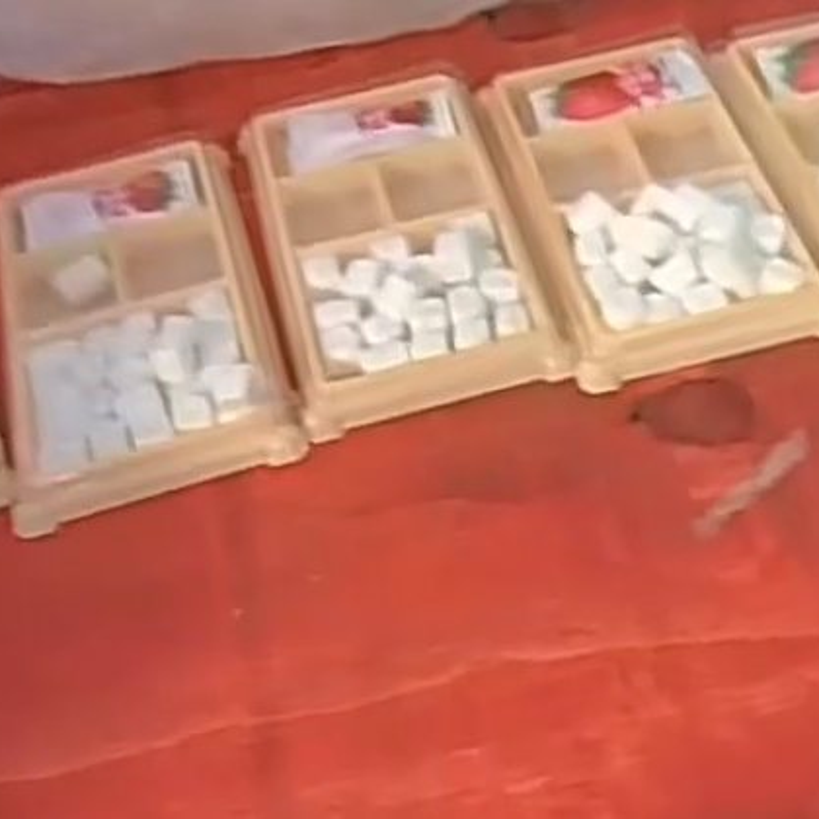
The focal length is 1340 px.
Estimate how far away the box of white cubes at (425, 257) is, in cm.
41.5
